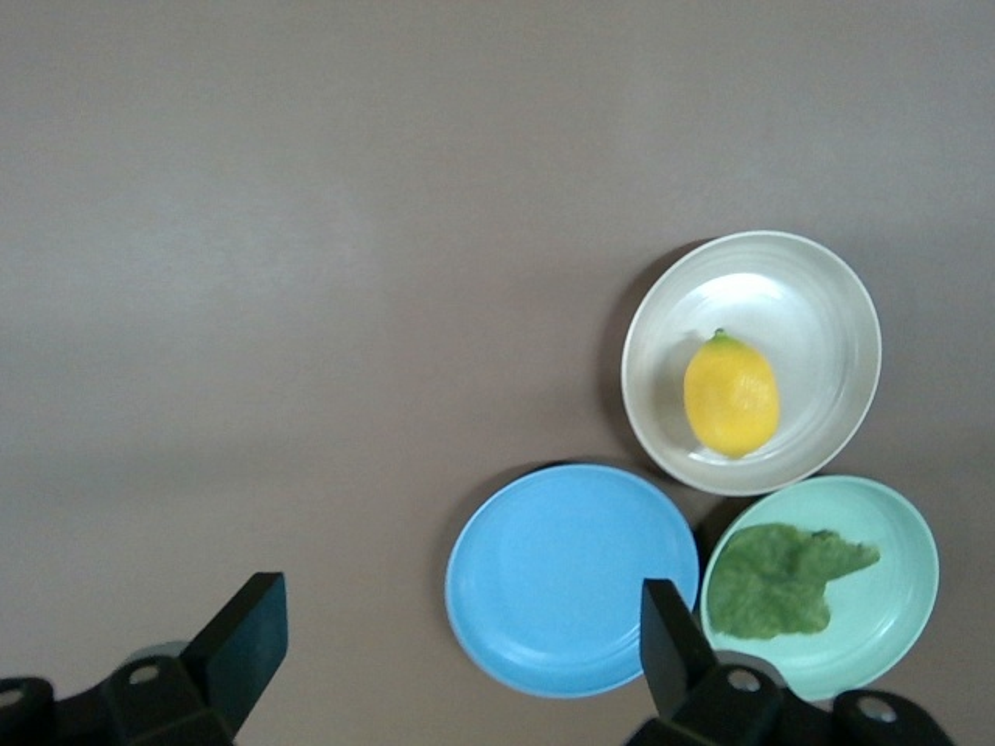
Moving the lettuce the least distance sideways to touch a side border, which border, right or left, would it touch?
Right.
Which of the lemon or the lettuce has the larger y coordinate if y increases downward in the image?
The lettuce.
